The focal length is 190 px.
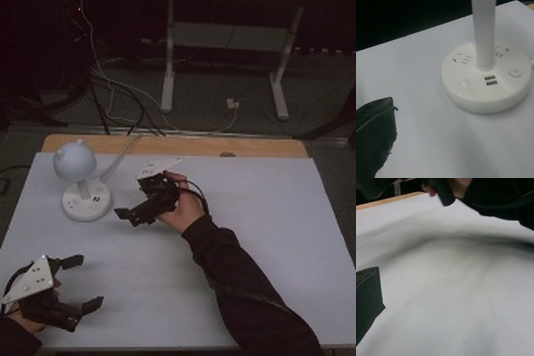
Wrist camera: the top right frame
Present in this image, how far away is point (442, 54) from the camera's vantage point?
31.2 cm

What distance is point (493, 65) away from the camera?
8.91 inches

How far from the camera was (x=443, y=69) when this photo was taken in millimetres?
245

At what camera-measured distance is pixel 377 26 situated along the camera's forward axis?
1.377 ft

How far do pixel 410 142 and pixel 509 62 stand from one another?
15.3 cm

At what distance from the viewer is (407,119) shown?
0.779ft

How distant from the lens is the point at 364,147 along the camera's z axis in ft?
0.226

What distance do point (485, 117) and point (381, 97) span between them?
0.145 metres

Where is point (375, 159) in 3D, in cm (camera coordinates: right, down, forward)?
(-2.6, 2.7, 7.5)

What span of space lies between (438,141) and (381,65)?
17.1cm

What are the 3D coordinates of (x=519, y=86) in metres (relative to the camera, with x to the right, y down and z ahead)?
(0.085, -0.003, 0.204)

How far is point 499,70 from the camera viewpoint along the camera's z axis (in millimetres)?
226

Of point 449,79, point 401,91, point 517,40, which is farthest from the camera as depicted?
point 517,40

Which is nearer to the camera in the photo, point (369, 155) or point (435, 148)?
point (369, 155)

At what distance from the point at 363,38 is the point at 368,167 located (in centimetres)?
41.2

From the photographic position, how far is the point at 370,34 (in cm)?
42.7

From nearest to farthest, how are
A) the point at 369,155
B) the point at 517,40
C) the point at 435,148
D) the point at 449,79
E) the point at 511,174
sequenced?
the point at 369,155, the point at 511,174, the point at 435,148, the point at 449,79, the point at 517,40

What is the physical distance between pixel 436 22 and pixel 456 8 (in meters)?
0.055

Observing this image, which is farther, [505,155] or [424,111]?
[424,111]

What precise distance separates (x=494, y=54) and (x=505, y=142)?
0.382 feet

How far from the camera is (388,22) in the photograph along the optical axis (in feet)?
1.381

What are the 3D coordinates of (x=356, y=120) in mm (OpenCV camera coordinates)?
(-32, 11, 71)

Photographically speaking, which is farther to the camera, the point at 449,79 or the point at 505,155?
the point at 449,79
